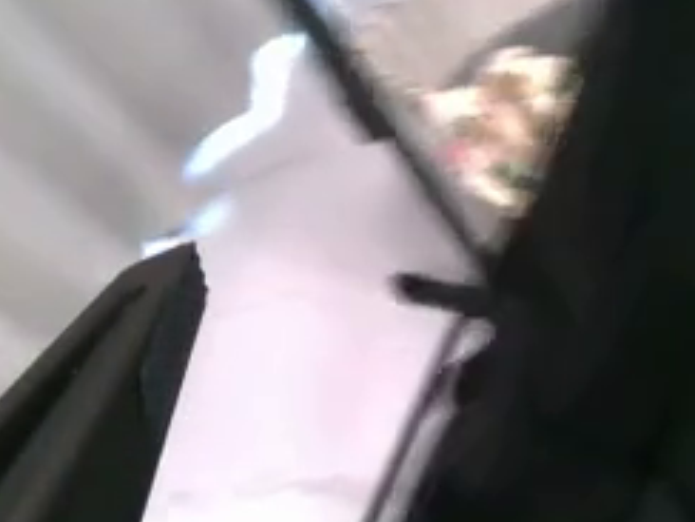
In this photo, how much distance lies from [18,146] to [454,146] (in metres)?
0.769

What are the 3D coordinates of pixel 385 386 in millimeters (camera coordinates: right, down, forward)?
(62, 184, 1348)

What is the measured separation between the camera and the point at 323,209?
5.219ft

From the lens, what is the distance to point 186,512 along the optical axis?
1385 millimetres

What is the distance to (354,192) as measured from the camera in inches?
62.30

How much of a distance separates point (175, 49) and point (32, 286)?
468mm

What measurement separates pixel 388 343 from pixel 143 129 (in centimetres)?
57.5

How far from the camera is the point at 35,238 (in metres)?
1.494

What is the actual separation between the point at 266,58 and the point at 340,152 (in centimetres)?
31.4

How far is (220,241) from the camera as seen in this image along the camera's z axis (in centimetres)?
165.4

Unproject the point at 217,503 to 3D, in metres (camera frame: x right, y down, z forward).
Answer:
(-0.181, 0.353, 1.369)

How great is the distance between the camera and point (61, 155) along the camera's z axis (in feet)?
4.953

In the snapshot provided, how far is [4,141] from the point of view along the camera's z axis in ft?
4.668

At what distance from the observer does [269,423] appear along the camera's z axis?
1.403 metres

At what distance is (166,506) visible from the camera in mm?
1402

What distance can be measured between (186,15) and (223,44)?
10.7 cm

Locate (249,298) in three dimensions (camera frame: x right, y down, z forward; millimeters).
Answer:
(-152, 63, 1559)

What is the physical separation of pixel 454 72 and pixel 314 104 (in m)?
0.592
